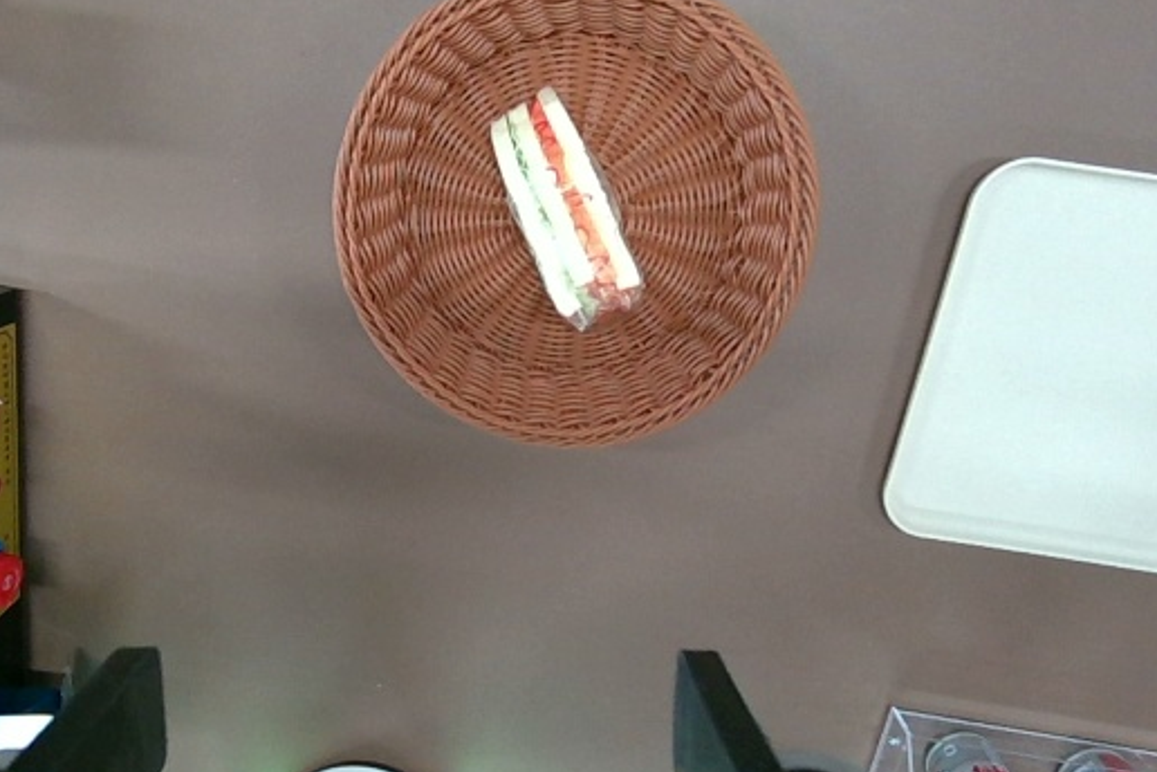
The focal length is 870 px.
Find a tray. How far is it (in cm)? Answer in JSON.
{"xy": [1068, 375], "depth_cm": 58.3}
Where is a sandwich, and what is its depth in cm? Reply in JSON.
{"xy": [563, 207], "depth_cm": 48.6}
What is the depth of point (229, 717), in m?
0.732
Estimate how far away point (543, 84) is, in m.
0.545
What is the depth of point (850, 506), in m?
0.628
